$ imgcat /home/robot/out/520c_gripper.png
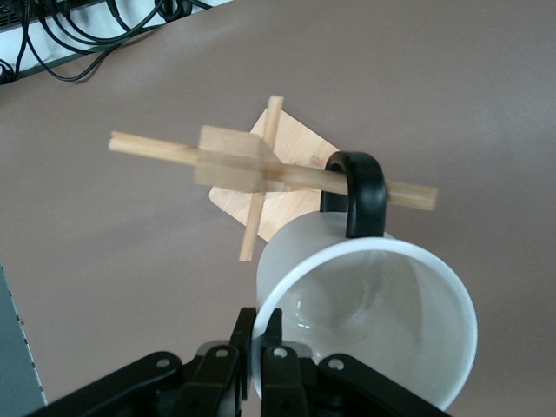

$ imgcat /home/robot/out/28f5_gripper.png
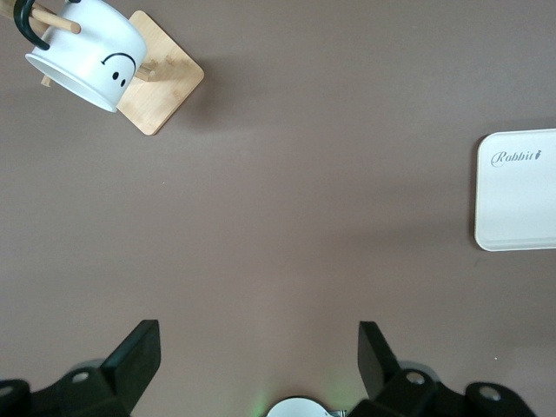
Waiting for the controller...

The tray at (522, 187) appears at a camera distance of 24.2 in.
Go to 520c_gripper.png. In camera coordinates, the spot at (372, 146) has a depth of 18.3 in.
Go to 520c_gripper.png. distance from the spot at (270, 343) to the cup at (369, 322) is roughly 4.1 in
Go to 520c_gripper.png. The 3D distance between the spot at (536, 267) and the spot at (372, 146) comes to 10.9 in.
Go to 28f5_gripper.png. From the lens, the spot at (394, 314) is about 26.5 in away.
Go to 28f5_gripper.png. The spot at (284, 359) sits 27.7 in from the camera.
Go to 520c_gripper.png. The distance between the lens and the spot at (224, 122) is 18.8 in.
